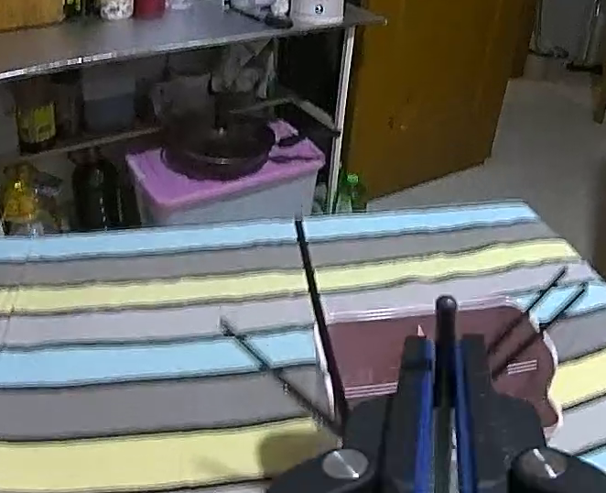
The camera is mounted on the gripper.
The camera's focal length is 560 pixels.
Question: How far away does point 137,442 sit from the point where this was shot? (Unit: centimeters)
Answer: Somewhere near 41.9 cm.

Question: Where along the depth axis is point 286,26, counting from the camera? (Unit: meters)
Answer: About 1.313 m.

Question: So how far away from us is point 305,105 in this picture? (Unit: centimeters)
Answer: About 173.0 cm from the camera.

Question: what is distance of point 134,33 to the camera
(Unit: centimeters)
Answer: Looks like 125.5 cm.

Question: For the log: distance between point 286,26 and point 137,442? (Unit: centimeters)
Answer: It's about 113.0 cm.

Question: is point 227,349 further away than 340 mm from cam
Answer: yes

